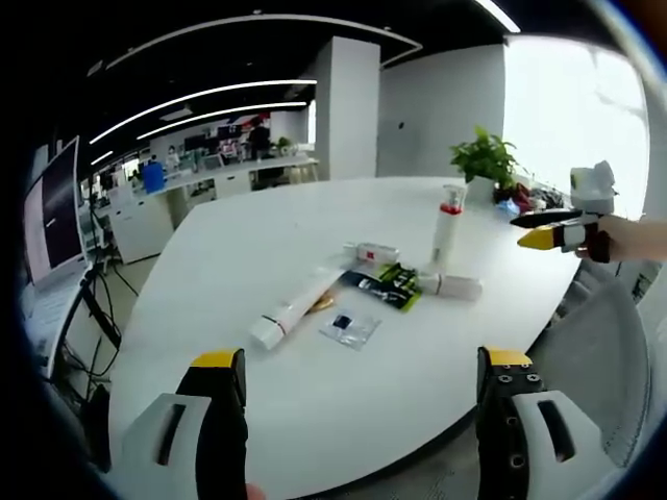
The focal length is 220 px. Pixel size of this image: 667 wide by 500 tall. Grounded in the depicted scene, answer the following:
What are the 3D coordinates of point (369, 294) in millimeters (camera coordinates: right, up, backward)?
(23, -62, -361)

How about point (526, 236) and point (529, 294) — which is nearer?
point (526, 236)

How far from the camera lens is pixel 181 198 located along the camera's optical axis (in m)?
2.374

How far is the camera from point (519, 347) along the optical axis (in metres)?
0.242

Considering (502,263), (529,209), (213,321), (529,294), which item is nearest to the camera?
(213,321)

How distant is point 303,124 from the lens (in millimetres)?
4956

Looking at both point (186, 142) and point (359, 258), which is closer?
point (359, 258)

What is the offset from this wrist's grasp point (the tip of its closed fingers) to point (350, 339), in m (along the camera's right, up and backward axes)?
(-0.004, -0.059, -0.154)

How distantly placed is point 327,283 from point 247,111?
593.4 centimetres

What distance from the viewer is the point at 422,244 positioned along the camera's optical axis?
1.716 ft

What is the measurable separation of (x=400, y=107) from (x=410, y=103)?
0.674 feet

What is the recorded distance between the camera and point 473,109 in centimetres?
183.1

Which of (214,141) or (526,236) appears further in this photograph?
(214,141)

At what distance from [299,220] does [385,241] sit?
27.6 centimetres

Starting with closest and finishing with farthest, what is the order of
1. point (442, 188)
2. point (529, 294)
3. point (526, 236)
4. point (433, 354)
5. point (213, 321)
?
1. point (526, 236)
2. point (433, 354)
3. point (213, 321)
4. point (529, 294)
5. point (442, 188)

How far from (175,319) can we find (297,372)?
0.247 m

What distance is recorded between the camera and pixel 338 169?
8.937ft

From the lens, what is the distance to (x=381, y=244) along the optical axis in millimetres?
520

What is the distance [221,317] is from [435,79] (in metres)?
3.261

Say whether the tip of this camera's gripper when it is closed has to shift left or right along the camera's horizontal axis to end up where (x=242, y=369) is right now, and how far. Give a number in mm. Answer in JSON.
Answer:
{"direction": "left", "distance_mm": 56}

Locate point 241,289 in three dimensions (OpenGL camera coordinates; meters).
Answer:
(-0.208, -0.059, -0.360)

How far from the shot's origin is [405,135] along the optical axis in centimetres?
283.4

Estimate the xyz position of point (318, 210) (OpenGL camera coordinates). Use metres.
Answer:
(-0.125, 0.153, -0.722)

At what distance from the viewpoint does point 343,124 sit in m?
2.423

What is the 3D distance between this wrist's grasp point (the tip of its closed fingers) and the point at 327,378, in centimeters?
14.0

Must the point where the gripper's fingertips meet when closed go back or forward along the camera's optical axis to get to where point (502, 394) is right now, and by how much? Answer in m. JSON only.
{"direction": "back", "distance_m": 0.068}

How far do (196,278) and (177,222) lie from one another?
279.5 cm
